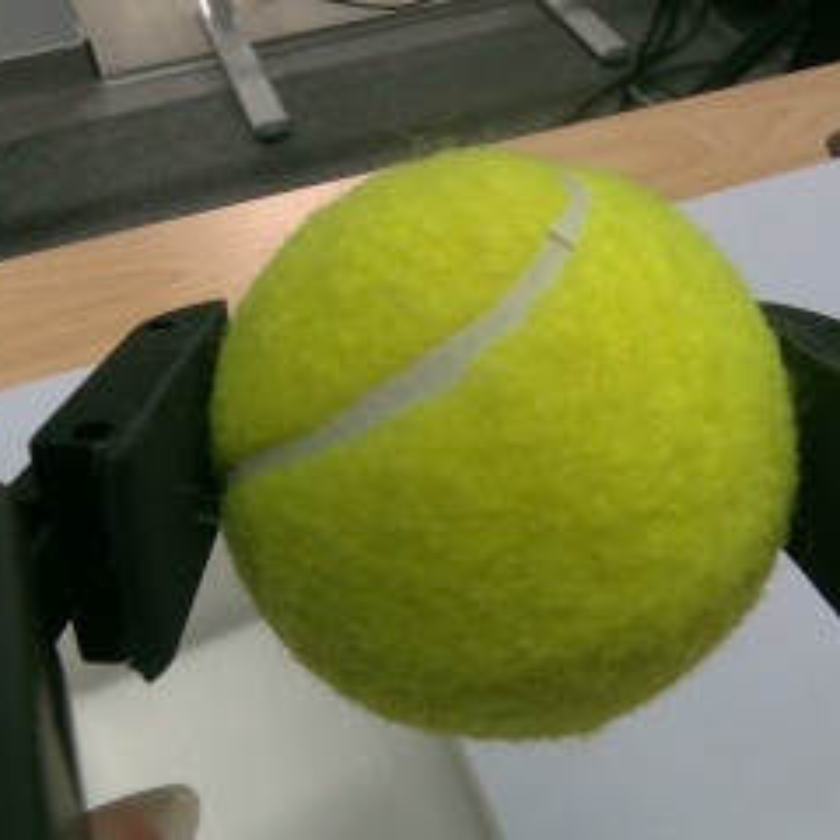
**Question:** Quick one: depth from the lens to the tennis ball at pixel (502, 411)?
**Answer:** 7.3 cm.

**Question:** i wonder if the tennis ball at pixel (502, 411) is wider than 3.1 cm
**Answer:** Yes

